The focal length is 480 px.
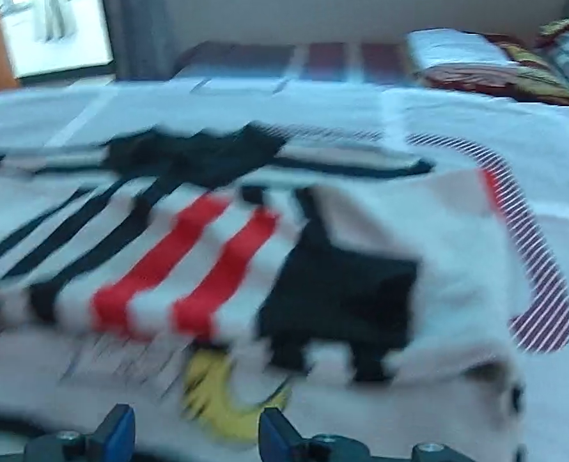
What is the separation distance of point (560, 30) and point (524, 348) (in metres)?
1.801

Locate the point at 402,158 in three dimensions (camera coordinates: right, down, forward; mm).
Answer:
(96, -59, 376)

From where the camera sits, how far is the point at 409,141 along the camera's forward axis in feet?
1.398

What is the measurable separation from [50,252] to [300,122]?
27.5cm

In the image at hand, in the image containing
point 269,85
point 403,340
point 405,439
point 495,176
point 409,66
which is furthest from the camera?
point 409,66

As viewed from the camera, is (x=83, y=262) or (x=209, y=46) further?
(x=209, y=46)

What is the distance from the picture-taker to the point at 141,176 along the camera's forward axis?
0.367 m

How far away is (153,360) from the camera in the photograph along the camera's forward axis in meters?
0.219

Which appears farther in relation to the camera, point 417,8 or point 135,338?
point 417,8

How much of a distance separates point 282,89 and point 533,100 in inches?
40.65

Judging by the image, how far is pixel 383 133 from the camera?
1.451 feet

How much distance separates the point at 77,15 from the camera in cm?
312.9

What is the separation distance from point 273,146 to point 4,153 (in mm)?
262

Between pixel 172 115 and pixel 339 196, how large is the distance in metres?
0.248

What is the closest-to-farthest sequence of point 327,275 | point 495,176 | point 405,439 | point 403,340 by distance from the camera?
point 405,439 → point 403,340 → point 327,275 → point 495,176

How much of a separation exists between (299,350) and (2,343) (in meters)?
0.161

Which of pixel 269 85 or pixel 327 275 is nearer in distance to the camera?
pixel 327 275

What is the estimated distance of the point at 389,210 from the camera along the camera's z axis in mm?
307

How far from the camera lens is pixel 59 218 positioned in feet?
0.975

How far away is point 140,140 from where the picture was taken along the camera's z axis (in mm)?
411

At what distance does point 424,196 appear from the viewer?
321mm

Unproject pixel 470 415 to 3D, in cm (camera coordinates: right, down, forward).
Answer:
(8.5, 7.6, 18.9)

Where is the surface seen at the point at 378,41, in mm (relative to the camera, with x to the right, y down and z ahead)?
(403, -780, 1842)
